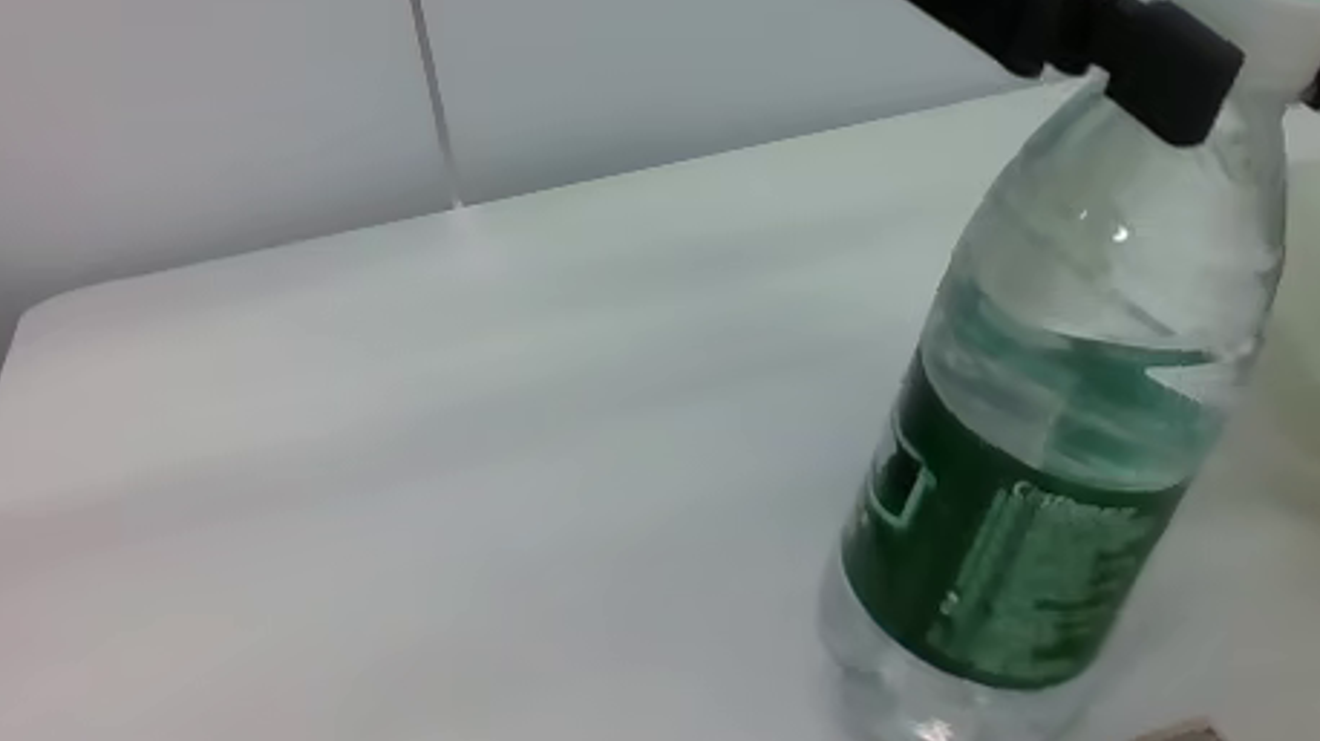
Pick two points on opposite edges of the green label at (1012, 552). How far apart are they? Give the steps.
Physical span ≈ 5.5 cm
Edge pixels: (868, 483), (1120, 605)
Span in the image = √((1120 - 868)² + (605 - 483)²) = 280 px
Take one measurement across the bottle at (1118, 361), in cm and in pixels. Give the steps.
Physical span ≈ 5.8 cm
Edge pixels: (946, 276), (1227, 416)
Span in the image = √((1227 - 946)² + (416 - 276)²) = 314 px
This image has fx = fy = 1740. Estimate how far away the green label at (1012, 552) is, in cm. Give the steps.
Depth = focal length · physical span / span in the image = 1740 · 5.5 / 280 = 34.2 cm
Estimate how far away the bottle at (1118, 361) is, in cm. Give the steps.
Depth = focal length · physical span / span in the image = 1740 · 5.8 / 314 = 32.1 cm
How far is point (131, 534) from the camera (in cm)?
52.8
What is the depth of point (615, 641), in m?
0.436
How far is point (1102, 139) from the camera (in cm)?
31.4
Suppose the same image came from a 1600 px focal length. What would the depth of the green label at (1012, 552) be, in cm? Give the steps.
Depth = focal length · physical span / span in the image = 1600 · 5.5 / 280 = 31.4 cm
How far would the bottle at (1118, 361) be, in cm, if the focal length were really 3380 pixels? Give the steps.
Depth = focal length · physical span / span in the image = 3380 · 5.8 / 314 = 62.4 cm
